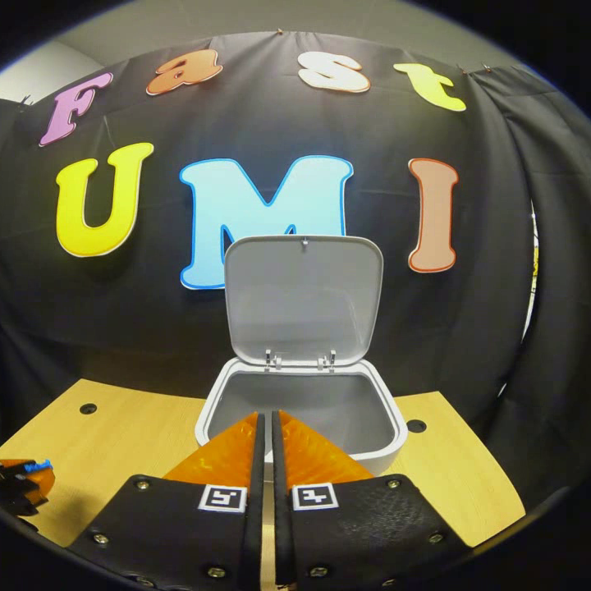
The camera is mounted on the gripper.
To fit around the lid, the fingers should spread 19.1 cm.
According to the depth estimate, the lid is 30.4 cm from the camera.
